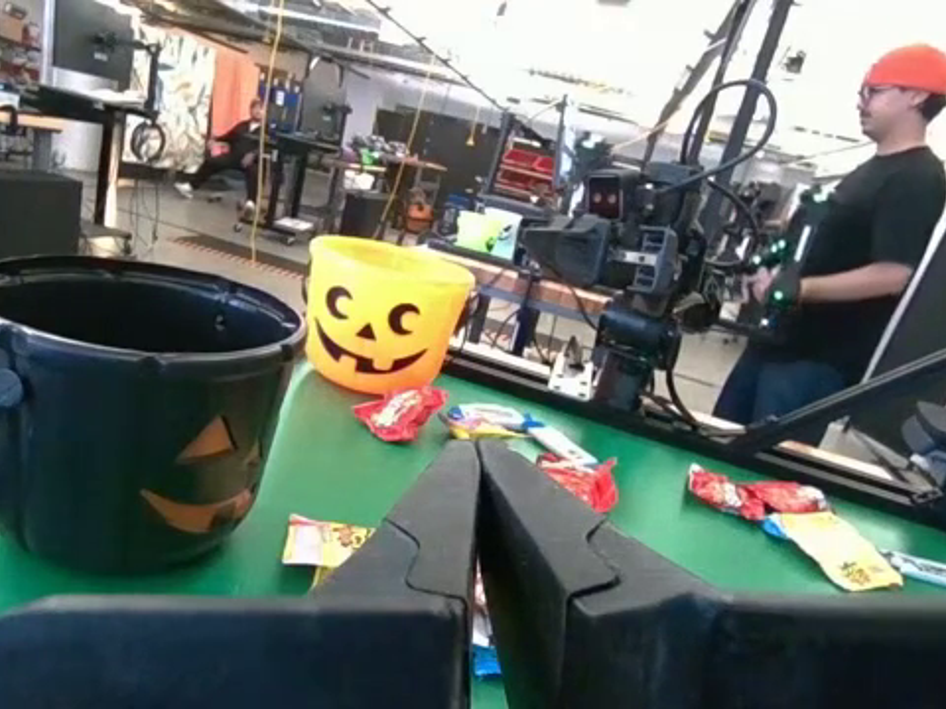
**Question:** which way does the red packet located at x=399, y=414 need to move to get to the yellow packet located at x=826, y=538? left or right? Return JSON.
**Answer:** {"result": "right"}

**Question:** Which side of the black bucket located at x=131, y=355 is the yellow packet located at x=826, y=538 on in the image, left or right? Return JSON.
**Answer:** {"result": "right"}

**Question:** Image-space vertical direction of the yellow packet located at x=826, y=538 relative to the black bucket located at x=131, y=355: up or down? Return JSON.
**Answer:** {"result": "down"}

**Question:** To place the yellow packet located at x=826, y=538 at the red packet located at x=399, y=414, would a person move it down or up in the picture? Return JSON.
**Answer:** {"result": "up"}

